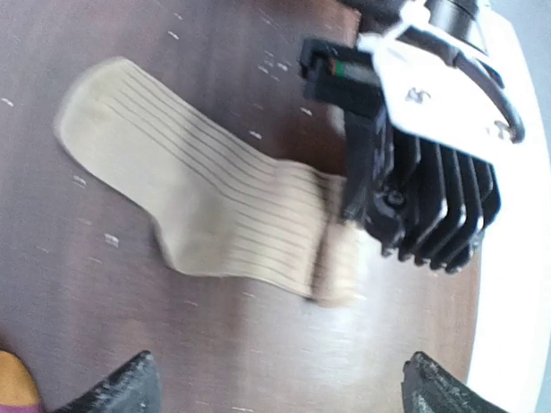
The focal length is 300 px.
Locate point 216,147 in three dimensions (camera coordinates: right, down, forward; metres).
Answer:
(-0.039, -0.039, 0.195)

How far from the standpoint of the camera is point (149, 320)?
170 mm

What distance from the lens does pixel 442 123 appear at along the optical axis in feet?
0.211

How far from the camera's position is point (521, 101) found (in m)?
0.256

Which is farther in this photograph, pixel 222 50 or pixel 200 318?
pixel 222 50

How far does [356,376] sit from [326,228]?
4.26 inches

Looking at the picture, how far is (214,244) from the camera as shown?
0.604 ft

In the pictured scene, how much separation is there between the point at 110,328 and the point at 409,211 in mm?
188

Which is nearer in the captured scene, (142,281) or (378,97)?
(378,97)

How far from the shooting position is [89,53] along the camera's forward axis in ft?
0.631

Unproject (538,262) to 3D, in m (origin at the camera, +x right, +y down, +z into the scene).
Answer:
(0.269, 0.054, 0.223)

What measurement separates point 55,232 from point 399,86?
8.37 inches

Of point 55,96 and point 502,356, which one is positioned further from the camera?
point 502,356

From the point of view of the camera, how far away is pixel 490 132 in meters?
0.064

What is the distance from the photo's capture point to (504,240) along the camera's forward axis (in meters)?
0.221

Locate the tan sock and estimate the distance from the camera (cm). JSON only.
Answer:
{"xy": [209, 204], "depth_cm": 18.8}

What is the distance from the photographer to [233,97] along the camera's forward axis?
203 mm

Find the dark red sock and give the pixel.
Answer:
(7, 387)
